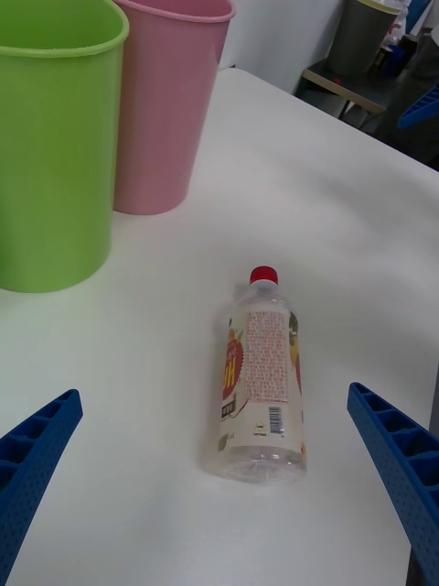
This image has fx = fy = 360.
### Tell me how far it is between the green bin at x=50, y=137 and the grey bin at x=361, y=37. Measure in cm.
148.8 cm

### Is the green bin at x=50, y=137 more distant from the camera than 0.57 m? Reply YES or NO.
NO

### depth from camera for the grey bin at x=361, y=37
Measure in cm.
129.8 cm

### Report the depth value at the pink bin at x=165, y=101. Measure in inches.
13.7 in

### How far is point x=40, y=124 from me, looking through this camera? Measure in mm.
230 mm

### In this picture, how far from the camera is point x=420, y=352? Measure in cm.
43.1 cm

